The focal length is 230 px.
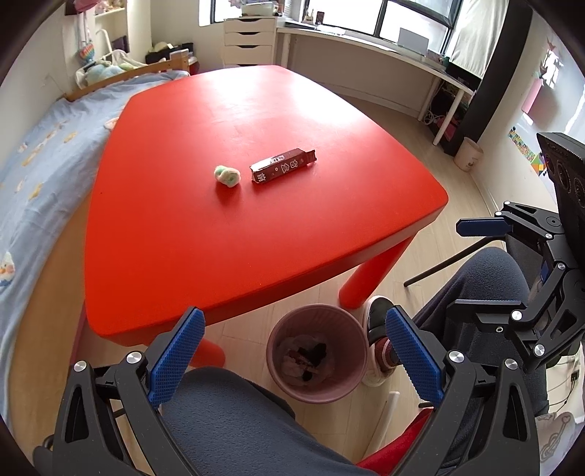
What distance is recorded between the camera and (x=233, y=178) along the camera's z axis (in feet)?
0.79

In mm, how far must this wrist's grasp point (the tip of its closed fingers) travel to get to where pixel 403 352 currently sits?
68

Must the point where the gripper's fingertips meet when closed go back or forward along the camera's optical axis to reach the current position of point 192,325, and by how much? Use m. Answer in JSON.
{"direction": "back", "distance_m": 0.032}

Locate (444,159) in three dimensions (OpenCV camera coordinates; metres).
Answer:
(1.135, -0.673, 1.346)

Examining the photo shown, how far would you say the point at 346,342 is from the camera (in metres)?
0.49

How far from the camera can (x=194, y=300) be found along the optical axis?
174 millimetres

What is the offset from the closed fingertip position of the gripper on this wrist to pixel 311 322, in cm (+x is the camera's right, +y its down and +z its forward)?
(4.0, 14.6, 39.8)

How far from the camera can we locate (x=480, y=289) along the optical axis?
0.698 feet

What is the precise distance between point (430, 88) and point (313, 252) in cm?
222.3

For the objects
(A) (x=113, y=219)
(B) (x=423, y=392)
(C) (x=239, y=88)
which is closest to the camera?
(B) (x=423, y=392)

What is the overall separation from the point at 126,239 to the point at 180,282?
9.1 centimetres

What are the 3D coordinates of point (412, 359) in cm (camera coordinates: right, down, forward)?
(5.0, 4.7, 7.8)

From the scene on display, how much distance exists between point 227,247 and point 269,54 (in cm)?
148.5

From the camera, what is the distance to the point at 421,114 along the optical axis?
63.23 inches

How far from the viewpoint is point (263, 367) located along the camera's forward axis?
0.56 meters

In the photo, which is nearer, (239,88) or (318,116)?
(318,116)

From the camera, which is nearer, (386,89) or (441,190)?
(441,190)

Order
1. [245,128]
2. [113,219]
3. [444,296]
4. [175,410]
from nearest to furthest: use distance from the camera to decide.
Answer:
[175,410]
[113,219]
[444,296]
[245,128]

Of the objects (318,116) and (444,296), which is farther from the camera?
(318,116)

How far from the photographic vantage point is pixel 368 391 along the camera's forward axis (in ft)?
1.78

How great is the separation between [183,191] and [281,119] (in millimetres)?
221

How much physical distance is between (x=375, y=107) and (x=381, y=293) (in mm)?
1745

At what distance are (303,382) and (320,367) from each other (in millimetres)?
64

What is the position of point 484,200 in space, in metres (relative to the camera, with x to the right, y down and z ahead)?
(1.367, -0.340, 1.174)

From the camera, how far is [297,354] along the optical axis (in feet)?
1.86

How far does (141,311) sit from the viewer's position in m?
0.16

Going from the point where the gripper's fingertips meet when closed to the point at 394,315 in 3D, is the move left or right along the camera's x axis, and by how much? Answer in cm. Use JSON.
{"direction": "right", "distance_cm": 5.0}
